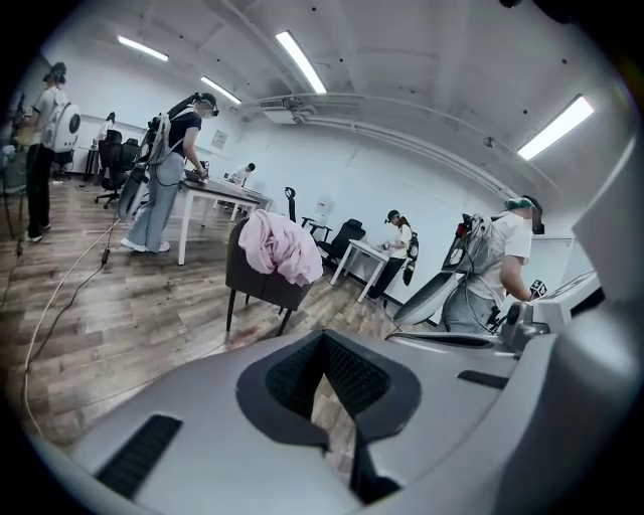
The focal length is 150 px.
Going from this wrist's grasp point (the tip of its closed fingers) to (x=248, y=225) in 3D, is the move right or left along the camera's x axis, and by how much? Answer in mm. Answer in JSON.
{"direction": "left", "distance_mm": 240}

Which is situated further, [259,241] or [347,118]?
[347,118]

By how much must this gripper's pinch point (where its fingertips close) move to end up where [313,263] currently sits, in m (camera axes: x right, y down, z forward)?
(-0.038, -0.033, 0.386)

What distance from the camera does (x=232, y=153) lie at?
422.1 cm

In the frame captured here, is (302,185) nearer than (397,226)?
No

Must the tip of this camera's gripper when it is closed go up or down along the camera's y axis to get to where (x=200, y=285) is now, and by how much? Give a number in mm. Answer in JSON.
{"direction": "down", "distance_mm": 182}

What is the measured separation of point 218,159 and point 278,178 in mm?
2589

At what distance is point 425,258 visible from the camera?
2.413m

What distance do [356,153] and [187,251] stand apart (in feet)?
11.065

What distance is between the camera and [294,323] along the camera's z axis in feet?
3.908

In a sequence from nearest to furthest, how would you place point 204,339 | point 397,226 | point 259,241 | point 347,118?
point 259,241, point 204,339, point 397,226, point 347,118

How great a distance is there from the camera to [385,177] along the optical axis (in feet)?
8.566

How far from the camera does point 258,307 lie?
1.173 meters

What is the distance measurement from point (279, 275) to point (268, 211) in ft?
11.445

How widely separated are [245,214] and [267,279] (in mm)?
4020

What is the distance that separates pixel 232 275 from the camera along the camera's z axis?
62.5 centimetres

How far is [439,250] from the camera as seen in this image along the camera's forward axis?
2.310 meters

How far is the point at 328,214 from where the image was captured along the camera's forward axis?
3.062 meters

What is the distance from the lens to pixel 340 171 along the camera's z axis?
2.931m

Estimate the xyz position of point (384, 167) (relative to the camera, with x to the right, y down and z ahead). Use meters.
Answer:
(1.218, -1.758, 2.607)

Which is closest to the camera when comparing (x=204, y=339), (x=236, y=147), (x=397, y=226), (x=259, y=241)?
(x=259, y=241)

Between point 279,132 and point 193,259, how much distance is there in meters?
4.196

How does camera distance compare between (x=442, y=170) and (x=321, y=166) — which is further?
(x=321, y=166)

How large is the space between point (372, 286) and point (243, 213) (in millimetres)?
3817

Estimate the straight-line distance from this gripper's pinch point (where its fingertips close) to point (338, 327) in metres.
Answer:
1.426

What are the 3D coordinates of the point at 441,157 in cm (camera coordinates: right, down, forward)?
(195.0, -164.3, 185.4)

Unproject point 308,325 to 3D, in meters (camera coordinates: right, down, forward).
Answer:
(-0.123, 0.591, 1.238)
